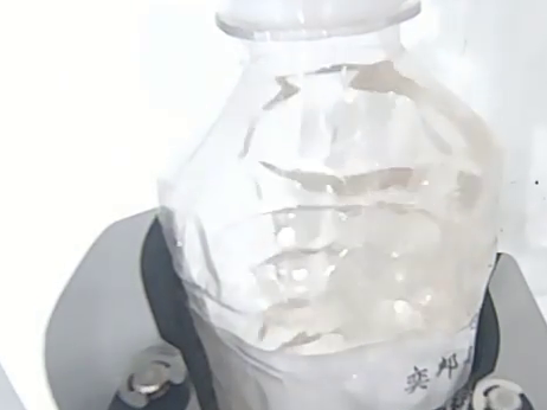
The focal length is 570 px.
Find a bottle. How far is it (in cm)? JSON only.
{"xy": [334, 215], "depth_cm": 8.8}
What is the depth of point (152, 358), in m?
0.095
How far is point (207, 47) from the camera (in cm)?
20.6
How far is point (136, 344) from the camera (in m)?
0.098
